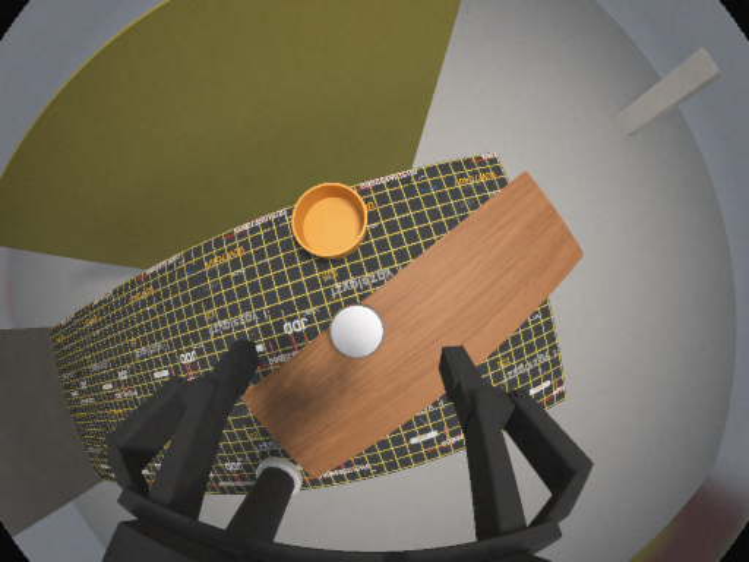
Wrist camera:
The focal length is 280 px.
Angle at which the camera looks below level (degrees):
86
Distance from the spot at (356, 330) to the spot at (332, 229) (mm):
168
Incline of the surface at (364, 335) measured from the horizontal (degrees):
0
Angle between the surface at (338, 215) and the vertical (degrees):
90
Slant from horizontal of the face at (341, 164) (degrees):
90
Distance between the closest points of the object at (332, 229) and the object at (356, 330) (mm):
74
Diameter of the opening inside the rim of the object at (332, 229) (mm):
107
